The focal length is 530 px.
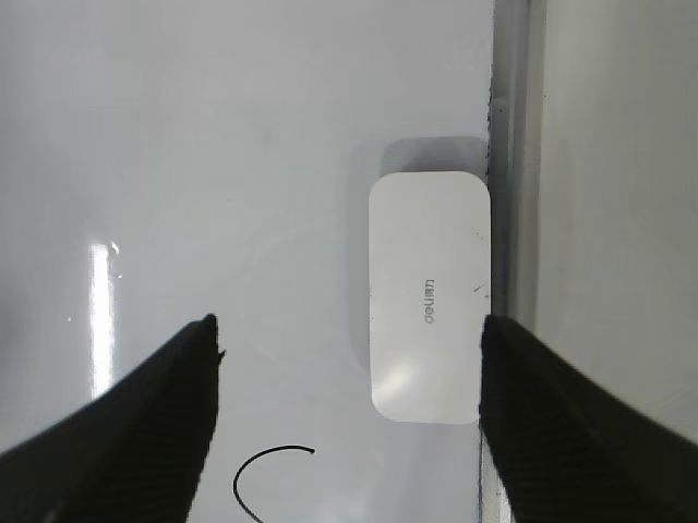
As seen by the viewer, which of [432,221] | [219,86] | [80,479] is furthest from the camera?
[219,86]

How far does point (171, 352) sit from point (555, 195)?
24.3cm

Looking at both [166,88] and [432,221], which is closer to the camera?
[432,221]

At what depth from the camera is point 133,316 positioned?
1.070 feet

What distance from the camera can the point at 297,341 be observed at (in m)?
0.313

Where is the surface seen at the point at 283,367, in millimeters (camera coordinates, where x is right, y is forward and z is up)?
(-40, 316, -74)

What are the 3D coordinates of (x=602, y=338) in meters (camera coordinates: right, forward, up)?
(0.137, 0.295, -0.053)

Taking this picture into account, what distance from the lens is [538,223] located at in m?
0.293

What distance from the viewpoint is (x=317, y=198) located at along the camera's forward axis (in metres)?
0.304

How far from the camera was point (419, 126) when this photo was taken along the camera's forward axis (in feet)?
0.962

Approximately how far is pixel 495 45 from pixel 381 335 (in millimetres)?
164

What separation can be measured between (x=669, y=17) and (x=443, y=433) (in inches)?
9.90

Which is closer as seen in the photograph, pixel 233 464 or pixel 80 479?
pixel 80 479

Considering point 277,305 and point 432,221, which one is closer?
point 432,221

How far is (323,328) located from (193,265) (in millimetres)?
86

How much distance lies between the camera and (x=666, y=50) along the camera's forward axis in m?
0.277

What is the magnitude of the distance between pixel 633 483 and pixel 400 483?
0.271m

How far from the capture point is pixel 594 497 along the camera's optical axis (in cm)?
7.3

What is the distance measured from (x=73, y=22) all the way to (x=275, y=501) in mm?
307

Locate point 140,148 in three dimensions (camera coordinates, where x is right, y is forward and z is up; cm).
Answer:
(-12.4, 31.6, 5.5)

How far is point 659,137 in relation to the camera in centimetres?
28.2

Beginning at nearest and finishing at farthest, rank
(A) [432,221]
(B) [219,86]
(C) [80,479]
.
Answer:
(C) [80,479], (A) [432,221], (B) [219,86]

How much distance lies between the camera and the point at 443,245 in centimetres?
26.8
